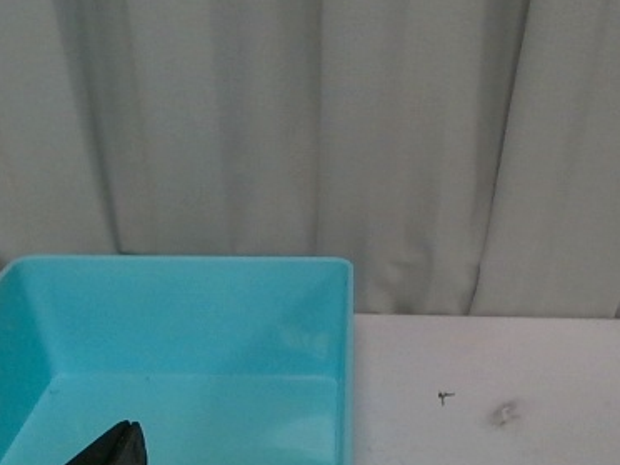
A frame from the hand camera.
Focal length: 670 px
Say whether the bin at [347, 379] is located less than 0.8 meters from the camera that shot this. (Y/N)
Y

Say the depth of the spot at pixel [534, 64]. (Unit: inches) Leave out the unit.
17.8

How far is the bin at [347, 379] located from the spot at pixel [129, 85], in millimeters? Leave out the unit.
266

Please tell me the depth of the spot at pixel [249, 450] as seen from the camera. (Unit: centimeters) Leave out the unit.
44.5

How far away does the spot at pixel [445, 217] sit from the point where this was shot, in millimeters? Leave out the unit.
533

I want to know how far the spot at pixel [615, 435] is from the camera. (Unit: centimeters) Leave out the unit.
45.5

